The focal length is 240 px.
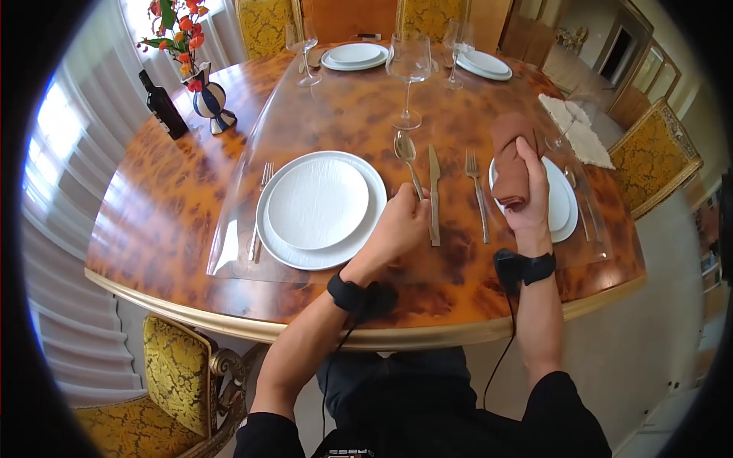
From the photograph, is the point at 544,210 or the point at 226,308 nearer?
the point at 544,210

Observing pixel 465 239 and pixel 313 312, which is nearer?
pixel 313 312

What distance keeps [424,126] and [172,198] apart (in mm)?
663

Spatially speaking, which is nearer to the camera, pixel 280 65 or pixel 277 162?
pixel 277 162

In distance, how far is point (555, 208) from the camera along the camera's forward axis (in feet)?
1.20

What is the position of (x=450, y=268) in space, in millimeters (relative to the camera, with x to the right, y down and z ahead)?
(112, 64, 362)

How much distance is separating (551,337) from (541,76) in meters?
1.14

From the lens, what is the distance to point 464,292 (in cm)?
34.6

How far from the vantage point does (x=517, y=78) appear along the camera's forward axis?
67.5 cm

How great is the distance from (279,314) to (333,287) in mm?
148

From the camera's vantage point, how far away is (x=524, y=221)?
265mm

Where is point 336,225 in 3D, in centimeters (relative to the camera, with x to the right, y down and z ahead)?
(-6.9, -0.5, 36.5)

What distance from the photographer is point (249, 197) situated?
428 mm

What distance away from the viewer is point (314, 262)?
1.155ft

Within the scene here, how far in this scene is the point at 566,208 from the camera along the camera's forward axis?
37.4cm

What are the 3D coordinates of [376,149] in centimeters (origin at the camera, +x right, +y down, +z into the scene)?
(-0.8, -16.2, 46.8)

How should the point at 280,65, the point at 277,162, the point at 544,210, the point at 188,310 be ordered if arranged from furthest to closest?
the point at 280,65
the point at 277,162
the point at 188,310
the point at 544,210

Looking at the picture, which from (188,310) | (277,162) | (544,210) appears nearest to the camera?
(544,210)

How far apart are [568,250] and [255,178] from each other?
0.67 meters

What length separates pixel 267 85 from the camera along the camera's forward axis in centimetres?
61.0

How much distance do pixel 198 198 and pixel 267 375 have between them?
16.54 inches

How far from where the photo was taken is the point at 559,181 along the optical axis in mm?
397

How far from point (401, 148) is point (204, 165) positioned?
0.50m
